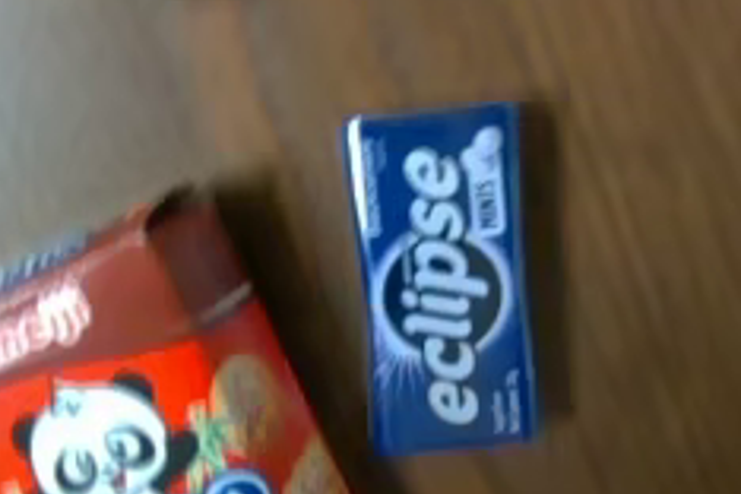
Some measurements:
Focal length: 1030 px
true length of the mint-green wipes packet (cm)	Not in this picture.
